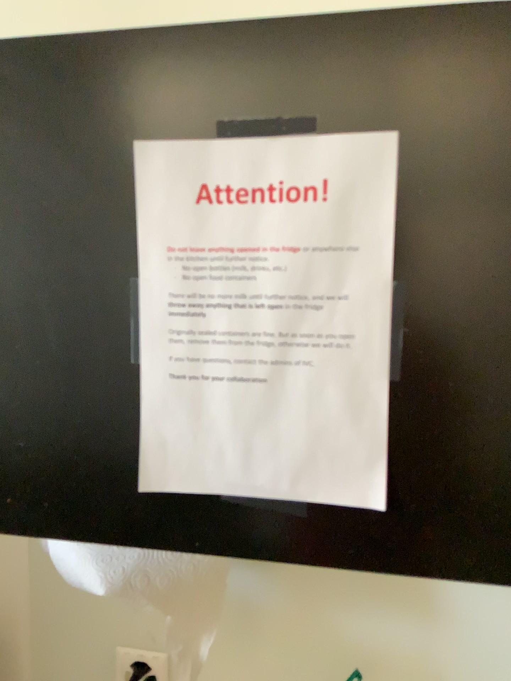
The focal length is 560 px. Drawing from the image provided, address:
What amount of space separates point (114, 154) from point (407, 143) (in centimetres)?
24

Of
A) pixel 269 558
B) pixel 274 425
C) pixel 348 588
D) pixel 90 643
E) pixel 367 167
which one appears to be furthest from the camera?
pixel 90 643

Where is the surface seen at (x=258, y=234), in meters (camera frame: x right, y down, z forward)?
(0.00, -0.08, 0.46)

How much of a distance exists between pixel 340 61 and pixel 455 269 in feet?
0.60

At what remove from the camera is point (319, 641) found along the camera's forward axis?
2.79 feet

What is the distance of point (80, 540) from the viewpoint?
556mm

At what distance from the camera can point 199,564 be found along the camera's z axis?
708 millimetres

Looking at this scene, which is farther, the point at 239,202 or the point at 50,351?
the point at 50,351

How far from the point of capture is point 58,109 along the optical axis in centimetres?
48

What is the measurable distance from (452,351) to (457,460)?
0.09m

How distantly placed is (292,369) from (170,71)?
0.26 metres

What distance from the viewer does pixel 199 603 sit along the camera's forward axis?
71 centimetres

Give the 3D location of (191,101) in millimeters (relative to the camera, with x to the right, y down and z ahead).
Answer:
(-51, -189, 456)

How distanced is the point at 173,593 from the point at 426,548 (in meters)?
0.37

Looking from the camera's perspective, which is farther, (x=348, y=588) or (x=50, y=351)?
(x=348, y=588)

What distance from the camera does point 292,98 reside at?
1.45 feet

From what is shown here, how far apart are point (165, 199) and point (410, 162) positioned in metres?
0.20

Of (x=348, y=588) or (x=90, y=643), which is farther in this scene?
(x=90, y=643)

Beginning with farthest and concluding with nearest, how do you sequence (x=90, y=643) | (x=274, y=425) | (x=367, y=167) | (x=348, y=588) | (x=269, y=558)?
1. (x=90, y=643)
2. (x=348, y=588)
3. (x=269, y=558)
4. (x=274, y=425)
5. (x=367, y=167)

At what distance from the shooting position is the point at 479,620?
0.80 m

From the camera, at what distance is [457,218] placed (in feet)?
1.39

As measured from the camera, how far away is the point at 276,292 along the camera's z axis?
460 millimetres

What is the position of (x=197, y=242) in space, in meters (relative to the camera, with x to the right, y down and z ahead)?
(-0.05, -0.08, 0.47)
